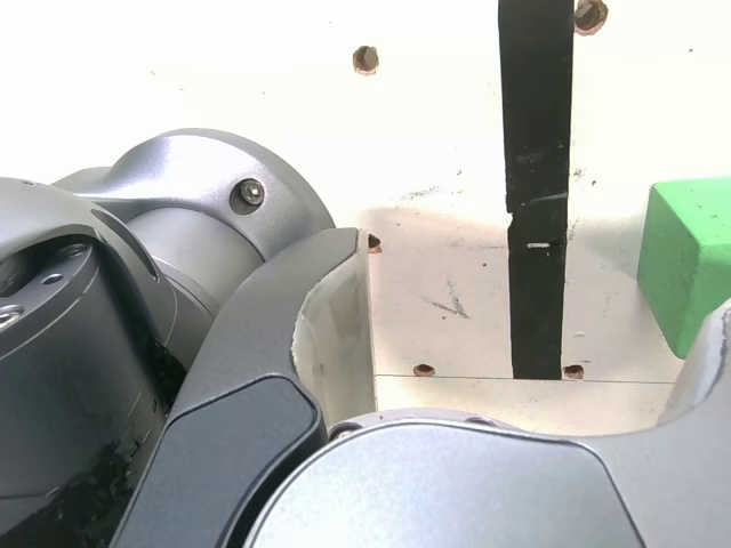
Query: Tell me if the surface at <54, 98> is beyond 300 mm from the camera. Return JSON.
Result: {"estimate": false}
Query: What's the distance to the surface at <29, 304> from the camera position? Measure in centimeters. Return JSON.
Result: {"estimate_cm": 8.3}
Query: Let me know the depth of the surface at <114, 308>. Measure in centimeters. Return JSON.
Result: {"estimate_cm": 9.9}
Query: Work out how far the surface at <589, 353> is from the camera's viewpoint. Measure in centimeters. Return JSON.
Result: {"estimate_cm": 18.3}
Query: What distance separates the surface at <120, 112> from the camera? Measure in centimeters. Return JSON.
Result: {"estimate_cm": 16.9}
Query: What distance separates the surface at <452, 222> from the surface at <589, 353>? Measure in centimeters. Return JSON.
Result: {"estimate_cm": 8.2}
